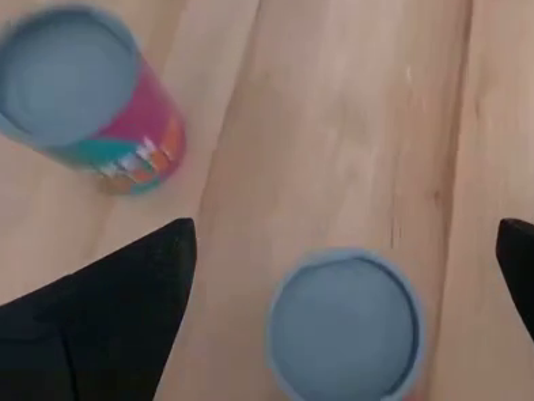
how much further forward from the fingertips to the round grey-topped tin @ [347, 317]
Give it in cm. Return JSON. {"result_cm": 5}
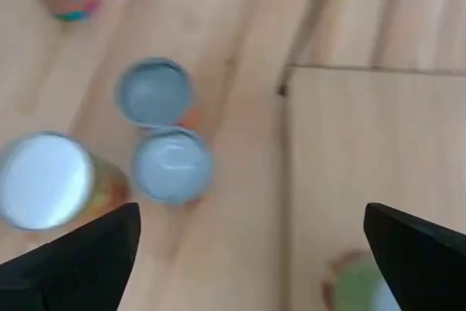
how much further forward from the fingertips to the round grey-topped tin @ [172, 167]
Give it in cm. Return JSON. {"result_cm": 15}
